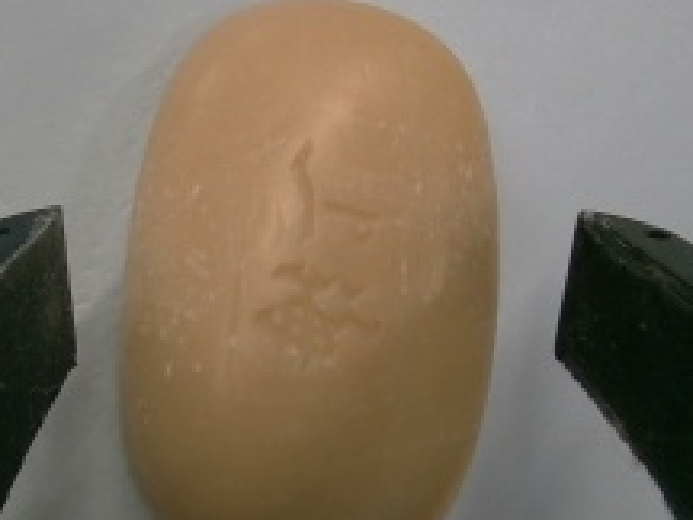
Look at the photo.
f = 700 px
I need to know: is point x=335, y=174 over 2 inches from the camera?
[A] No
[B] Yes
B
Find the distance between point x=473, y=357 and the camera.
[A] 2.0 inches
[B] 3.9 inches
B
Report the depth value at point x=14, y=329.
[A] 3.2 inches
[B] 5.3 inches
A
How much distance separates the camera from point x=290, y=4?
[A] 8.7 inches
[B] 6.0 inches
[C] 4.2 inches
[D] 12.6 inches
C
